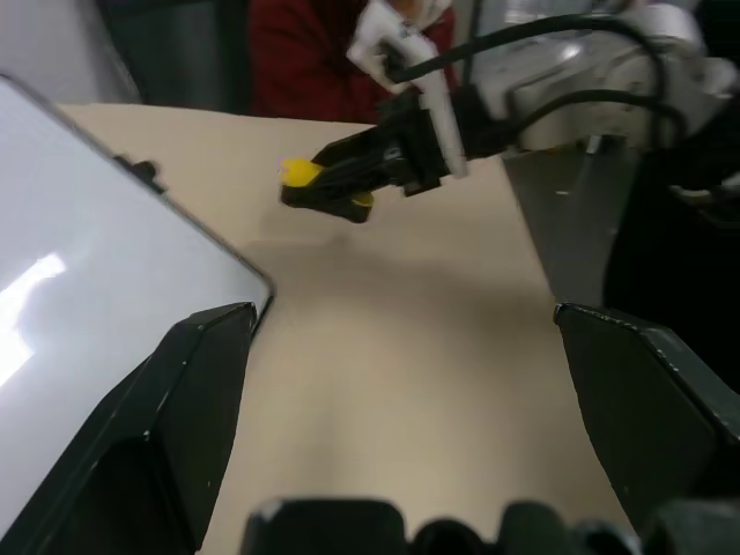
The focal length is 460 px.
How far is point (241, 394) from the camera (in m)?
0.095
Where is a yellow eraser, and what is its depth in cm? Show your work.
Pixel: (298, 170)
Opposite edges: (282, 172), (319, 172)
Size in pixels = 319 - 282 = 37 px
True size: about 2.5 cm
Depth = focal length * true size / size in pixels = 460 * 2.5 / 37 = 31.1 cm
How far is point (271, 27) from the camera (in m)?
0.811
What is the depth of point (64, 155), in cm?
24.9
